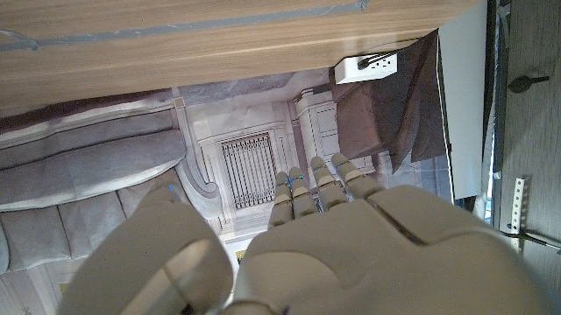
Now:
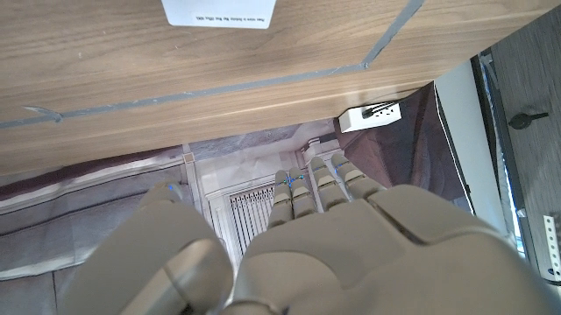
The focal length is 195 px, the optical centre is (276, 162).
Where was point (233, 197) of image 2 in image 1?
[225, 144]
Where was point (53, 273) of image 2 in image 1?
[57, 206]
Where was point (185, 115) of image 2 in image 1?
[172, 53]
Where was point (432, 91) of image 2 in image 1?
[435, 43]
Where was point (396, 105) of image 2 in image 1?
[394, 56]
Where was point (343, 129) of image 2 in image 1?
[337, 81]
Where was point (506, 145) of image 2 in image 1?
[500, 108]
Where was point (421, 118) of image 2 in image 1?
[418, 73]
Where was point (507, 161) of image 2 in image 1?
[497, 123]
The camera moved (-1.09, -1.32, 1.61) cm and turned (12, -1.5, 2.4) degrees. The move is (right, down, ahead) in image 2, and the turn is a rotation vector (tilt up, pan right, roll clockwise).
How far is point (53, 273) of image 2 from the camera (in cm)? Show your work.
Match in image 1: (57, 206)
Lens distortion: small, but non-square pixels can throw off triangulation
Depth ≈ 50.6 cm
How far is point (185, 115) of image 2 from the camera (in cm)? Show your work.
Match in image 1: (172, 53)
Lens distortion: small, but non-square pixels can throw off triangulation
Depth ≈ 35.1 cm
